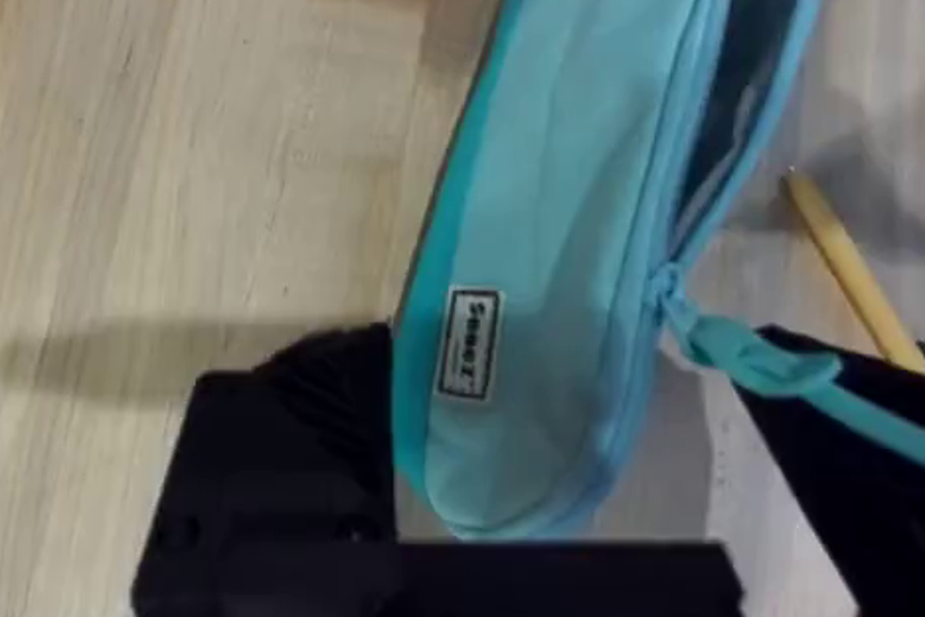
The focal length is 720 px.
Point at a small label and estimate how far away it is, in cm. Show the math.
Pixel: (473, 309)
Edges: (461, 398), (477, 289)
Size in pixels = sqrt((477 - 461)**2 + (398 - 289)**2) = 110 px
Real size ~ 3.3 cm
Depth = focal length * real size / size in pixels = 720 * 3.3 / 110 = 21.6 cm
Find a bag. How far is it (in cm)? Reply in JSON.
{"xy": [627, 101], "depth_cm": 19.1}
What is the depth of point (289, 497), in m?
0.132
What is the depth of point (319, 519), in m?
0.129
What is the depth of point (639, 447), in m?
0.264
